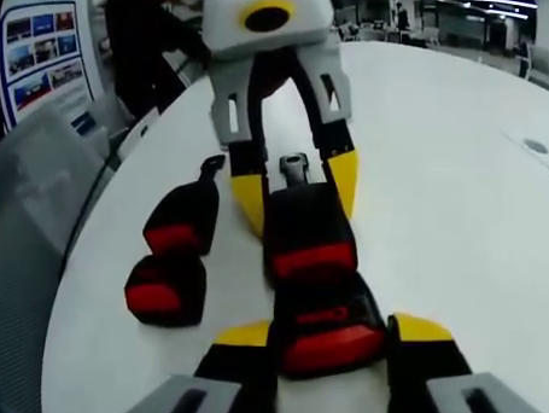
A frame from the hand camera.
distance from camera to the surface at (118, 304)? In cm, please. approximately 16.2 cm
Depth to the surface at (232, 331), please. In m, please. approximately 0.093 m
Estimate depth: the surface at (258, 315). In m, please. approximately 0.137 m
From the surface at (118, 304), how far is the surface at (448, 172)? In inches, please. approximately 12.0 in
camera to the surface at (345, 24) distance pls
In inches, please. approximately 190.9 in
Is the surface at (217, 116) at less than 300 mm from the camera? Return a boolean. true
